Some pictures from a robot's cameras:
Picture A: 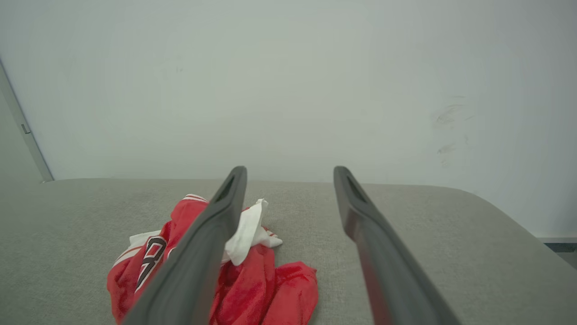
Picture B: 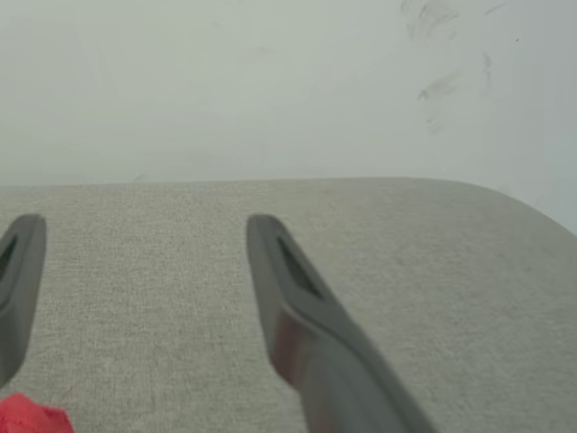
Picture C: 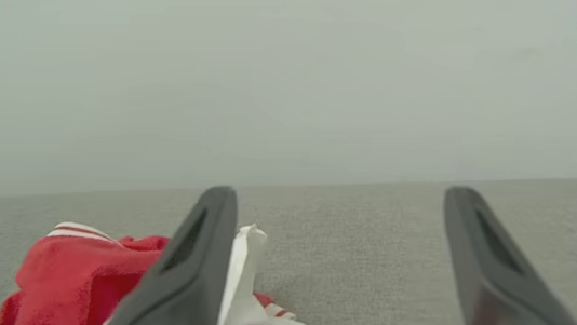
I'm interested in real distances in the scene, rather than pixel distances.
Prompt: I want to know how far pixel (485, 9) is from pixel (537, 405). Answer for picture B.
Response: 0.481 m

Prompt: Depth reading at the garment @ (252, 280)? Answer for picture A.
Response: 0.203 m

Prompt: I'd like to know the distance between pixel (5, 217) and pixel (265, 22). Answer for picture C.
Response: 0.336 m

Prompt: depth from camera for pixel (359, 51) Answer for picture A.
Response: 0.555 m

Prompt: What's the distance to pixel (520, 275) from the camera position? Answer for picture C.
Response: 0.080 m

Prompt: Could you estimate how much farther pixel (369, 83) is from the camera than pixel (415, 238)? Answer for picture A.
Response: 0.265 m

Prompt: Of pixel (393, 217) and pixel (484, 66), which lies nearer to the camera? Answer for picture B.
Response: Pixel (393, 217)

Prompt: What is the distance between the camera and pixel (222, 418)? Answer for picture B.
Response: 0.226 m

